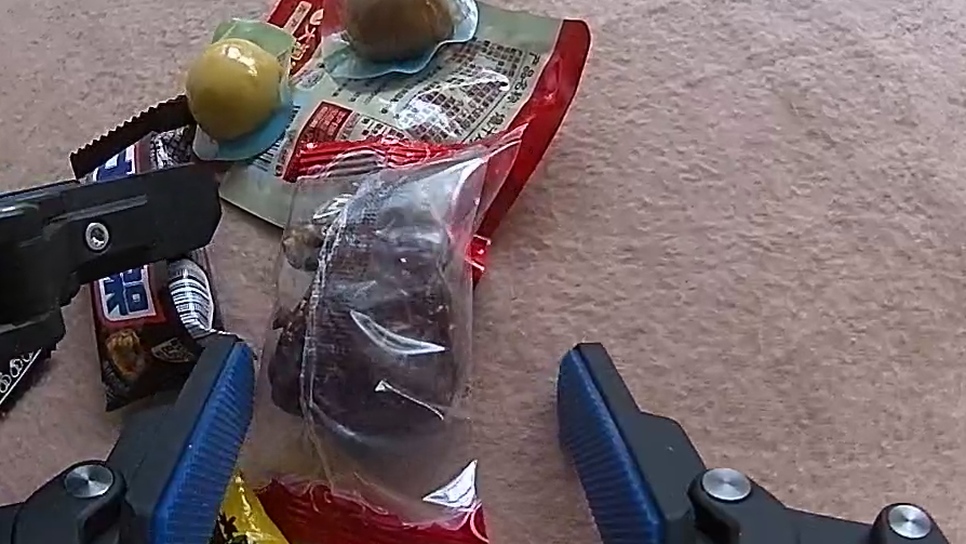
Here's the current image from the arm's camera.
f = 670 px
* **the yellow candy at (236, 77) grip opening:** 2.6 centimeters.
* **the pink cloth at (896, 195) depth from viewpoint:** 12.0 centimeters.
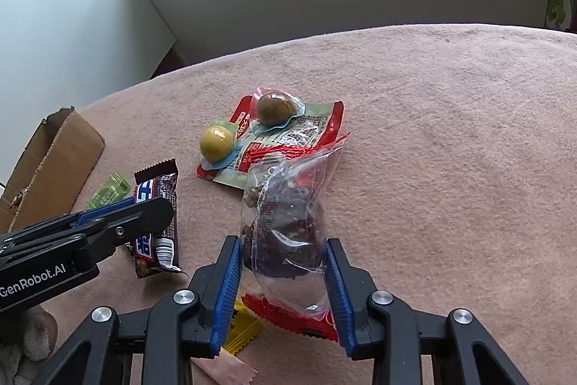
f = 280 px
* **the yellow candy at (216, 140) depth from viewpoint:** 19.0 centimeters.
